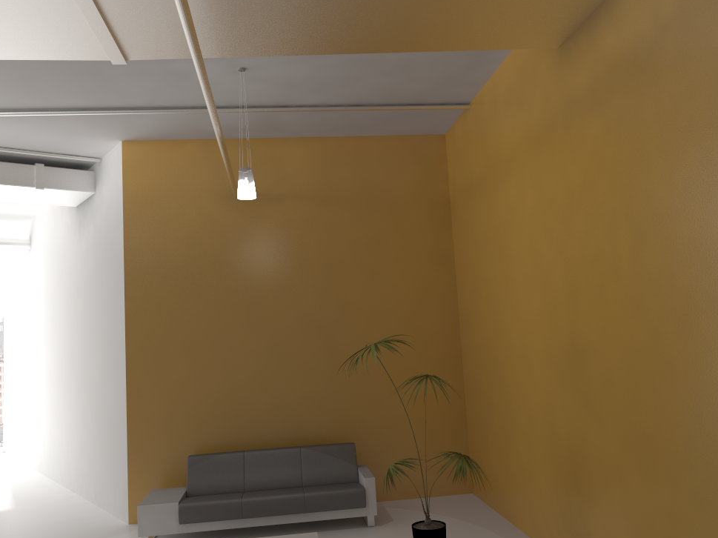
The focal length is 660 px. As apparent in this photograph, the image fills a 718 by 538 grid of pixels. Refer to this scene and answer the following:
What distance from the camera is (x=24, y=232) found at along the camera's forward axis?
12.7 metres

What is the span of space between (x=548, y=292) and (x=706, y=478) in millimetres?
2168

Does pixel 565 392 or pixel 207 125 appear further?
pixel 207 125

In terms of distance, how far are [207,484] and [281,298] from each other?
7.43ft

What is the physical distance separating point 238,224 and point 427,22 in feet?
13.8

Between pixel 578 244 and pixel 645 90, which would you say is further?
pixel 578 244

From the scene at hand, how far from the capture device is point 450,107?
735 centimetres

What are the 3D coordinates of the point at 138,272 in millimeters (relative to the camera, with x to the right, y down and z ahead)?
(-2623, 39, 7822)

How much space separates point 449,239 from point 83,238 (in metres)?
5.13

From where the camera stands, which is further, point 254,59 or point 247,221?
point 247,221

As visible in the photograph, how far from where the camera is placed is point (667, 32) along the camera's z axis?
3706mm

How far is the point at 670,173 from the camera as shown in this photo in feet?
12.3

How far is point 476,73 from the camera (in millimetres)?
6553

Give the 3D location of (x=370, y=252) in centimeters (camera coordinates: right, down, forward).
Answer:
(14, -21, 818)

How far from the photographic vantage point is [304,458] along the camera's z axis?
7.42 metres

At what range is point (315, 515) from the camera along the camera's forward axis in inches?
266

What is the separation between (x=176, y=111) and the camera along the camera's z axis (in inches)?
274

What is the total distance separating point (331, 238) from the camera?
8.15m

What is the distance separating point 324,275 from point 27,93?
12.3 feet

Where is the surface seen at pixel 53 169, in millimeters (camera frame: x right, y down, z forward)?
(-3988, -1302, 8558)

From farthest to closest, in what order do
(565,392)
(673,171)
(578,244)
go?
1. (565,392)
2. (578,244)
3. (673,171)

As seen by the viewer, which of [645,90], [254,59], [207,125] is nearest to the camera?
[645,90]

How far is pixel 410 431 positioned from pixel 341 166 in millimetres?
3383
